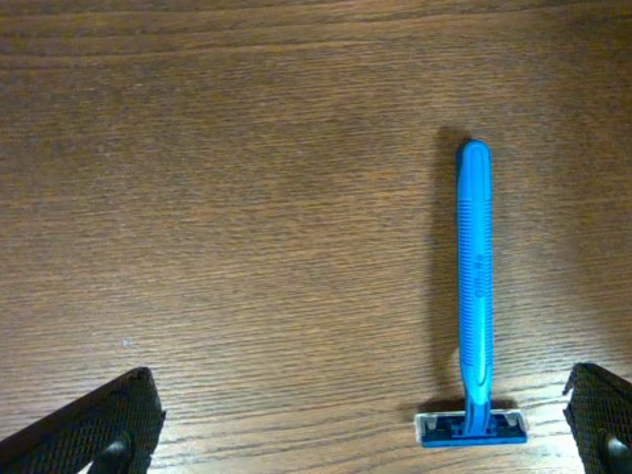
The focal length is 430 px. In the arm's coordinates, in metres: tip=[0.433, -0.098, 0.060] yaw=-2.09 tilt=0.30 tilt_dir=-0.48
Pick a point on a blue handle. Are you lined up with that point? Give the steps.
Blue handle: pixel (474, 156)
Spot straight below the gripper: (367, 298)
Error right in the image ≈ 0.036 m
Error up in the image ≈ 0.053 m
Image right, in the arm's axes = (cos(yaw), sin(yaw)) = (cos(-2.09), sin(-2.09)) = (-0.496, -0.868)
Image up, in the arm's axes = (-sin(yaw), cos(yaw)) = (0.868, -0.496)
Move = error right * image right + error up * image up = 0.036 * (-0.496, -0.868) + 0.053 * (0.868, -0.496) = (0.028, -0.058) m
Goal = tip + move = (0.433, -0.098) + (0.028, -0.058) = (0.461, -0.156) m
Length of the move = sqrt(0.028^2 + (-0.058)^2) = 0.064 m
Lined up (within 0.02 m)? 0.064 >= 0.02, so no
